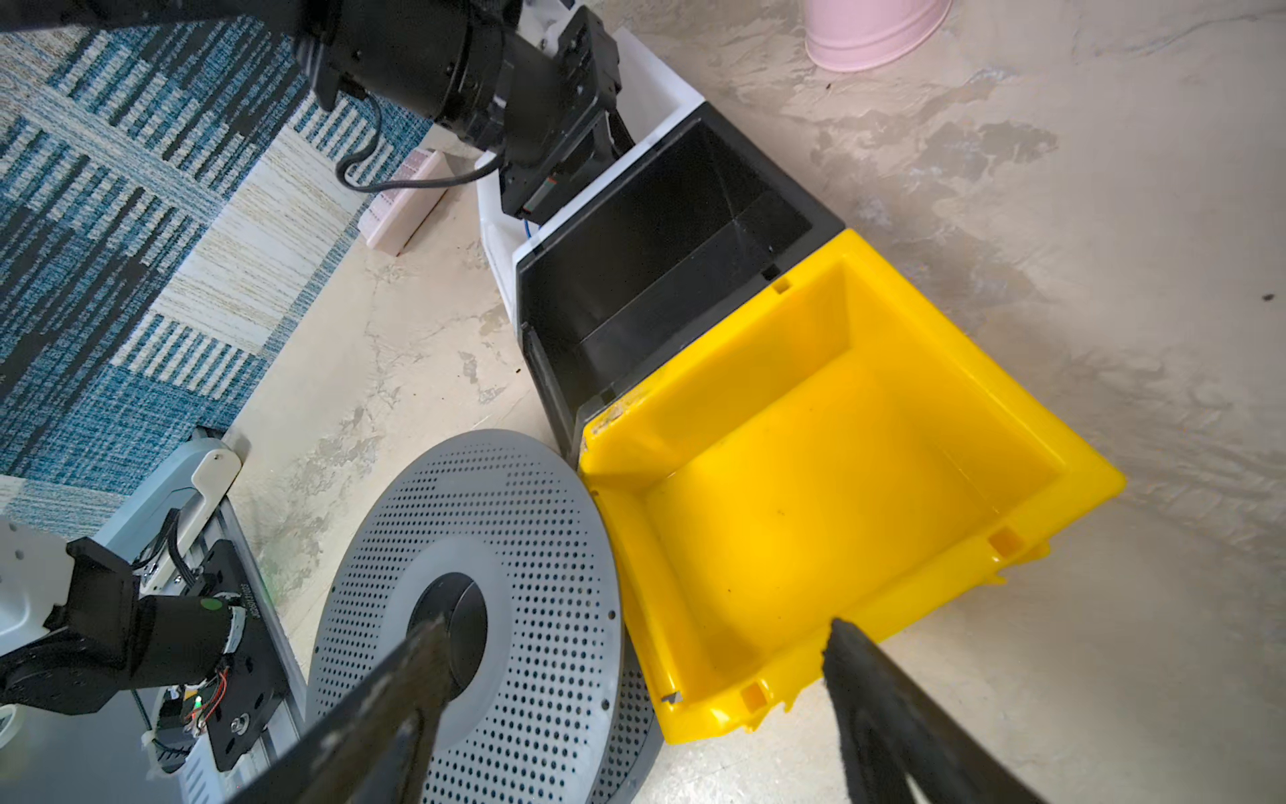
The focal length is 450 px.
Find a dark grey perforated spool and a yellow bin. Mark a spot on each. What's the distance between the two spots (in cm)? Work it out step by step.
Dark grey perforated spool: at (489, 512), depth ≈ 23.6 cm
Yellow bin: at (828, 470), depth ≈ 22.9 cm
Difference in the image plane ≈ 17.5 cm
Depth difference = 23.6 − 22.9 = 0.7 cm
Straight-line distance = √(difference in the image plane² + depth difference²) = √(17.5² + 0.7²) = 17.5 cm
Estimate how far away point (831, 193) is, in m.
0.288
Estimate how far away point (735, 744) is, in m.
0.210
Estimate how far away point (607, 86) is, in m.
0.234
